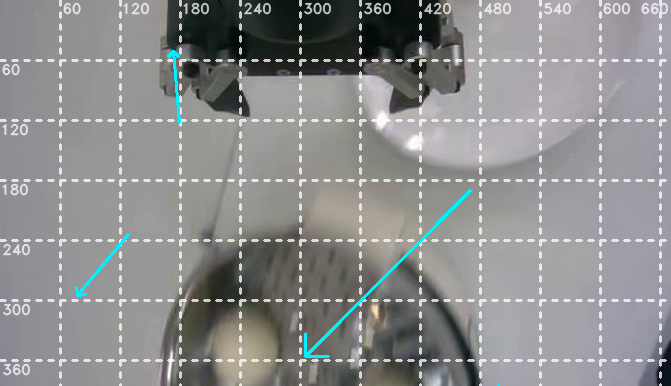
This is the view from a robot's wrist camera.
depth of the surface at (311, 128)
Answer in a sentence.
Looking through the camera, the surface at (311, 128) is about 0.528 m away.
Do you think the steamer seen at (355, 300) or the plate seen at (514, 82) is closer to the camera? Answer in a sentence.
In this photo, of the steamer seen at (355, 300) and the plate seen at (514, 82), the one closer to the camera is the steamer.
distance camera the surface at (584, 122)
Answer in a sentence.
The image puts the surface at (584, 122) at a depth of 0.371 m.
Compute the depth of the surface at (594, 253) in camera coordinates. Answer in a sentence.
The camera's distance to the surface at (594, 253) comes out to 0.373 m.
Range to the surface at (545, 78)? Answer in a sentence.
From where the picture was taken, the surface at (545, 78) is about 0.393 m away.
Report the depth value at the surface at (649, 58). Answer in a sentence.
The depth at the surface at (649, 58) is 0.356 m.
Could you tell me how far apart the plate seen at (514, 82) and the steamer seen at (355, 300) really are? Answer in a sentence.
The vector from the plate seen at (514, 82) to the steamer seen at (355, 300) has a length of 0.311 m.
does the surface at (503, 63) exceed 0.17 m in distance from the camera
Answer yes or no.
Yes.
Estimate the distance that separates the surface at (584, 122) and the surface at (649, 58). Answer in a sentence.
The surface at (649, 58) lies at a distance from the surface at (584, 122) of about 0.085 m.
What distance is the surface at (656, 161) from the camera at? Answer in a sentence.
The distance from the camera to the surface at (656, 161) is 0.352 m.
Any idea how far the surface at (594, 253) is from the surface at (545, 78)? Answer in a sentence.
The surface at (545, 78) lies at a distance from the surface at (594, 253) of about 0.201 m.
